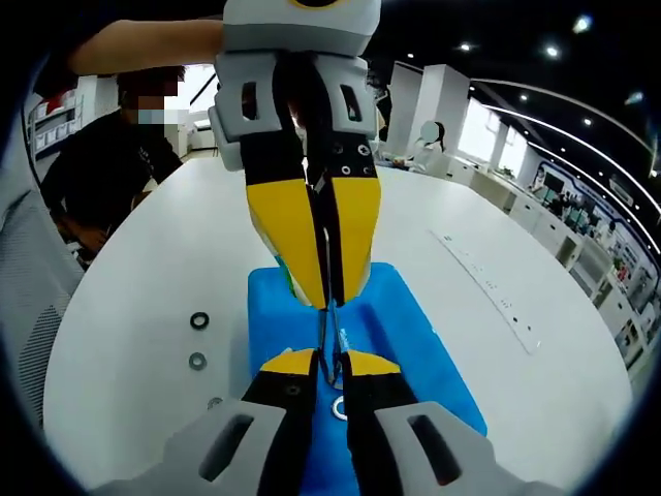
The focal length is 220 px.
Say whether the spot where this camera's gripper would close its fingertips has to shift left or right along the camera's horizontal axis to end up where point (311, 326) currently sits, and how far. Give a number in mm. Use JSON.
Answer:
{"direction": "left", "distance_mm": 22}

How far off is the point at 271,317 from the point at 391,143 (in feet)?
15.28

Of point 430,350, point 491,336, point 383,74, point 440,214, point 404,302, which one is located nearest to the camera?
point 430,350

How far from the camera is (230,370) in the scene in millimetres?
136

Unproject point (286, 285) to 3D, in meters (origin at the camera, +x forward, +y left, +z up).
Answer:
(0.167, 0.036, -0.026)

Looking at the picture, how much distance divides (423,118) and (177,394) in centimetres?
463.2

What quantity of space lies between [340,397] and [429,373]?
0.07 meters

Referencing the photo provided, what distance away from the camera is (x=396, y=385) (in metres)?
0.07

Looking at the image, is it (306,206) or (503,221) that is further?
(503,221)

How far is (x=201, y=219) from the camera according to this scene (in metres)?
0.29

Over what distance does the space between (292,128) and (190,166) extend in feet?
2.00

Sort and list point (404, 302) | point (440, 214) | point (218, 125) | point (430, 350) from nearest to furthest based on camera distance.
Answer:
point (218, 125)
point (430, 350)
point (404, 302)
point (440, 214)

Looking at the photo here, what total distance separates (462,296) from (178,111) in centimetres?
499.2

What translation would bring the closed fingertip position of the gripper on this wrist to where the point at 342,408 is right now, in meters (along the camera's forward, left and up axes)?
(0.001, -0.003, -0.049)

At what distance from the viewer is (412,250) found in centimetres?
31.7

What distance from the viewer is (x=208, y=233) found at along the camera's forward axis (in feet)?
0.88

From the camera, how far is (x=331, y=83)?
0.08 m

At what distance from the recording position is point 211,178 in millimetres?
436

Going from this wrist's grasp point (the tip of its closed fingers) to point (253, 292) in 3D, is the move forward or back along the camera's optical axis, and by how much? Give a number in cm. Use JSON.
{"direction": "forward", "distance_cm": 2.0}

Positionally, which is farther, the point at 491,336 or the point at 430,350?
the point at 491,336

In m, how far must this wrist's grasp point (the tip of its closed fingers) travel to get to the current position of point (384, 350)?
0.07

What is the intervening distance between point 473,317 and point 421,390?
139 millimetres

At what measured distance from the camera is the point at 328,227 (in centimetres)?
8.2

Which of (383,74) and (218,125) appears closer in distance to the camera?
(218,125)

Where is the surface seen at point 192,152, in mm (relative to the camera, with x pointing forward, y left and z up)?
(3429, 2829, 2039)

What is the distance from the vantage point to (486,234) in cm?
44.5

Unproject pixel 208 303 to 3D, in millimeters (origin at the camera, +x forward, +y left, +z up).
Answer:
(181, 118, -48)
